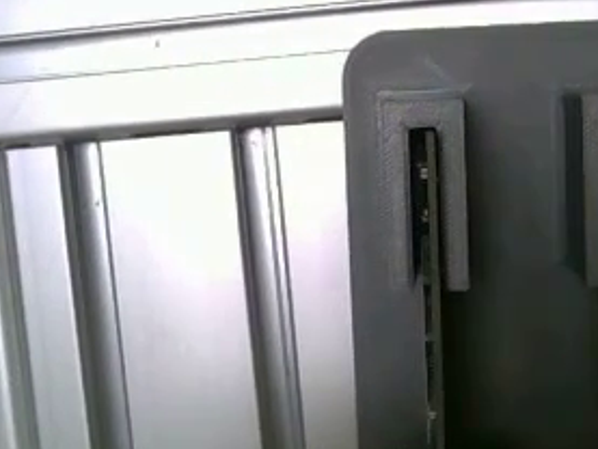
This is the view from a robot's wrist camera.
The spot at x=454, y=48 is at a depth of 16.7 centimetres.
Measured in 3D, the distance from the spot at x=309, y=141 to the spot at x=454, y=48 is 3.8 centimetres.
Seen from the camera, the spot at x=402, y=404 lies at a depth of 17.9 centimetres.
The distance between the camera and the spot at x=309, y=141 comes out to 18.4 centimetres.
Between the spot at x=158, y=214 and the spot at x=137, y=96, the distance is 2.6 centimetres.
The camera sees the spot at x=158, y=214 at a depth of 19.2 centimetres.
